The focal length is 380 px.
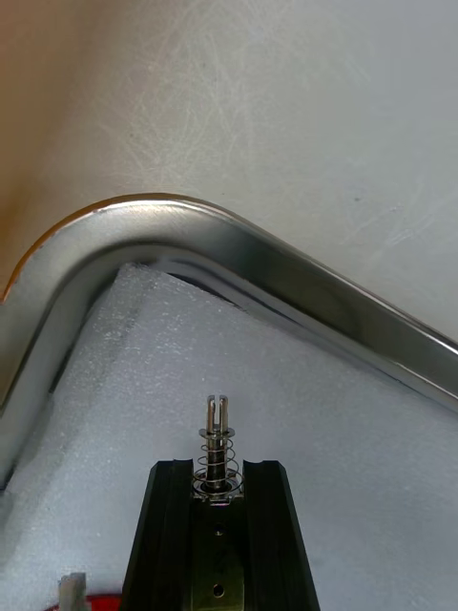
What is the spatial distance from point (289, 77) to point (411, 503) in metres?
0.145

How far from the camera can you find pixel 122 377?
120 millimetres

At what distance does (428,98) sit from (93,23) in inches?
3.89

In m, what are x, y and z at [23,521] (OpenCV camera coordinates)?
(-0.068, 0.078, 0.128)

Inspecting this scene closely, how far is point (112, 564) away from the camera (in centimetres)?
13.2

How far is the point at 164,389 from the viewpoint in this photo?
121mm

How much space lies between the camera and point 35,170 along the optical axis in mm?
111

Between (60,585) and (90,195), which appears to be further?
(60,585)

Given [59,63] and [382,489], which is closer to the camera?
[59,63]

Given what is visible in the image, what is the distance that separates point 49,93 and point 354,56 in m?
0.089

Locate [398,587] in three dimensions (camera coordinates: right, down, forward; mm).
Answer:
(65, 106, 136)

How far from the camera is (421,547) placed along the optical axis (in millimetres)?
133

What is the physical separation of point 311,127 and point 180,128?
38 mm

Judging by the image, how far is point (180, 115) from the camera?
10.9 centimetres

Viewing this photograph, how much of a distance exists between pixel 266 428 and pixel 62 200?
0.097 m

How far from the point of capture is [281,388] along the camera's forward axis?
0.122 meters

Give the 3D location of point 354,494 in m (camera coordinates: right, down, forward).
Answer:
(0.047, 0.069, 0.129)

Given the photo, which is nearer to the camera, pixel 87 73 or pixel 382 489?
pixel 87 73

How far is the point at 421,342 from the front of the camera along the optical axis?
9.0 cm

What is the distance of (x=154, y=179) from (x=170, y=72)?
31mm

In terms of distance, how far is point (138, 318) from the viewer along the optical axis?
11.7 cm
